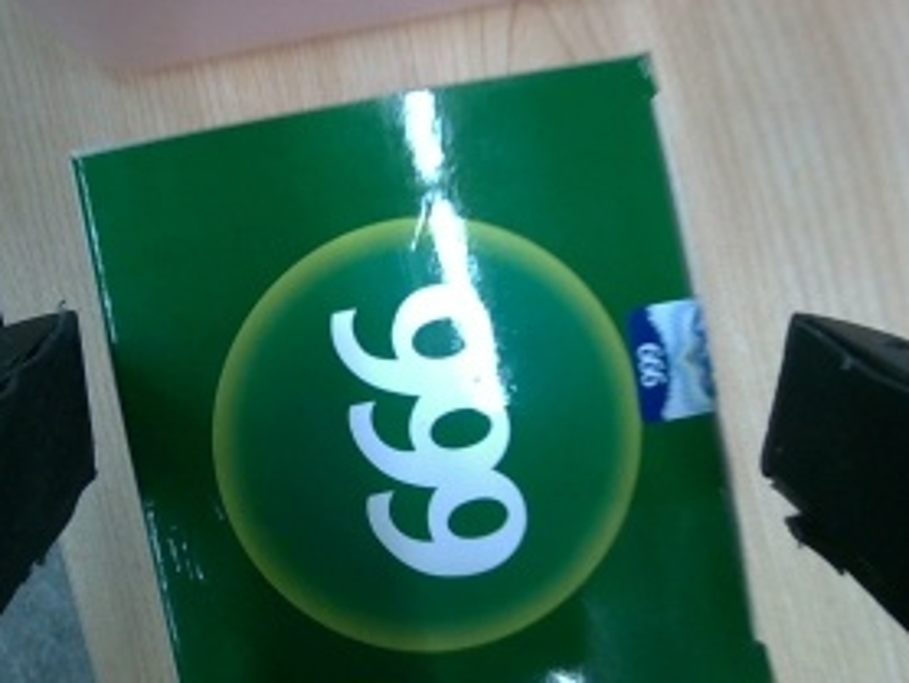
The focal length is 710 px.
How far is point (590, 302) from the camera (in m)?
0.091
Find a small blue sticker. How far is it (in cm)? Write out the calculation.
Location: (668, 341)
Opposite edges: (662, 306), (680, 416)
Size in pixels = √((680 - 662)² + (416 - 306)²) = 111 px
True size ≈ 1.4 cm
Distance = focal length · true size / size in pixels = 710 · 1.4 / 111 = 9.0 cm
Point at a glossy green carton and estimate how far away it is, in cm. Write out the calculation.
Location: (403, 315)
Opposite edges: (138, 473), (703, 363)
Size in pixels = √((703 - 138)² + (473 - 363)²) = 576 px
True size ≈ 7.4 cm
Distance = focal length · true size / size in pixels = 710 · 7.4 / 576 = 9.1 cm
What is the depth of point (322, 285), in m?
0.090
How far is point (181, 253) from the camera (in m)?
0.090
